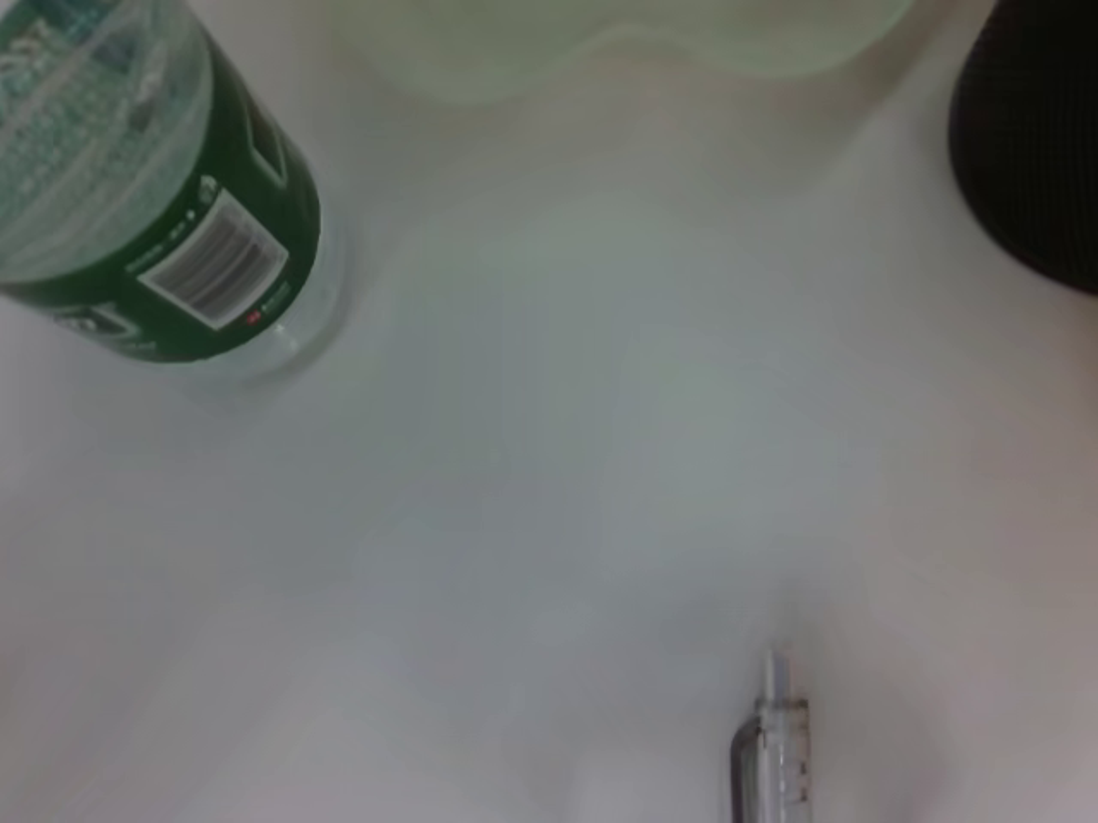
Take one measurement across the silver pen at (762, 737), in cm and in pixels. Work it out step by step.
Physical size ≈ 1.5 cm
Opposite edges: (732, 738), (809, 736)
Size in the image = √((809 - 732)² + (738 - 736)²) = 77 px
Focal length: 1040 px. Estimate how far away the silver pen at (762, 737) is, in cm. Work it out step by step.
Distance from the camera = focal length · physical size / size in the image = 1040 · 1.5 / 77 = 20.3 cm
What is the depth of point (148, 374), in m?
0.24
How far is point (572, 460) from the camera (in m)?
0.23
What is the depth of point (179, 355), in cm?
20.4
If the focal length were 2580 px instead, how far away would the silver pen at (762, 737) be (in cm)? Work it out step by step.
Distance from the camera = focal length · physical size / size in the image = 2580 · 1.5 / 77 = 50.3 cm
